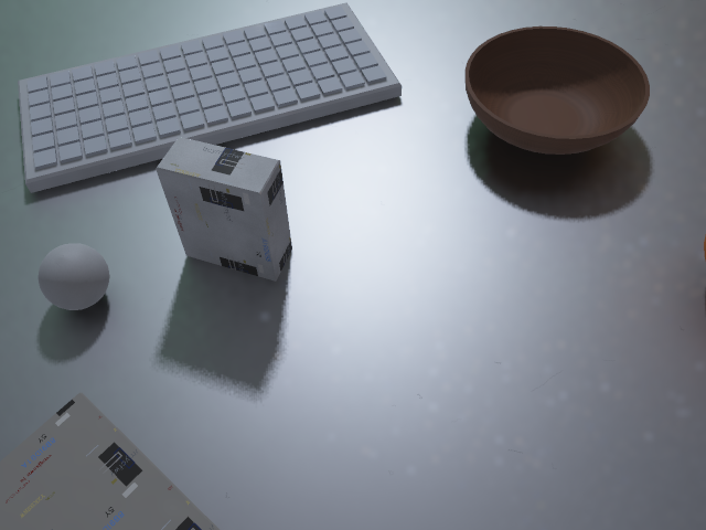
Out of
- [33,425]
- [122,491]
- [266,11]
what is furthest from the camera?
[266,11]

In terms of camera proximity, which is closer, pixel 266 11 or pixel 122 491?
pixel 122 491

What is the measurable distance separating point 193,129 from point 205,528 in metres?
0.299

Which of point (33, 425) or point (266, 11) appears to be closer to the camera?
point (33, 425)

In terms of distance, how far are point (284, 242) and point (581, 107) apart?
0.268 metres

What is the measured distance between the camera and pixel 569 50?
52.8 centimetres

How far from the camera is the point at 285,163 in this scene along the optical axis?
494 mm

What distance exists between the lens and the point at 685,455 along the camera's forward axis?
35.8cm

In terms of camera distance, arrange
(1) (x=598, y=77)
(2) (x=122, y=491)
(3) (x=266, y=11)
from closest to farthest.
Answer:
(2) (x=122, y=491)
(1) (x=598, y=77)
(3) (x=266, y=11)

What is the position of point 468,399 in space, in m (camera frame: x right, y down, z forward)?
(0.066, 0.077, 0.377)

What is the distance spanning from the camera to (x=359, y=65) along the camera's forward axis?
537 mm

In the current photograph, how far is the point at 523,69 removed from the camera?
535mm

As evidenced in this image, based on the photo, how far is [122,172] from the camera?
1.610 ft

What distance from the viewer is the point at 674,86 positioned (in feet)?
1.772

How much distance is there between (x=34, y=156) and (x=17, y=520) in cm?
27.2

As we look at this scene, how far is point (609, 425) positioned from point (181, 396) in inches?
9.58

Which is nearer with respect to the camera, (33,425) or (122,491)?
(122,491)

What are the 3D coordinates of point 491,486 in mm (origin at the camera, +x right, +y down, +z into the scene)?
(73, 117, 347)

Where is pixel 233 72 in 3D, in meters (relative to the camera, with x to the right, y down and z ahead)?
(-0.100, -0.160, 0.535)

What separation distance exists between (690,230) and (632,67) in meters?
0.133

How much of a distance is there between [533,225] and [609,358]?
10.6 cm

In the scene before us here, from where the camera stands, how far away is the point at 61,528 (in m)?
0.324

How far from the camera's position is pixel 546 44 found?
0.530 metres
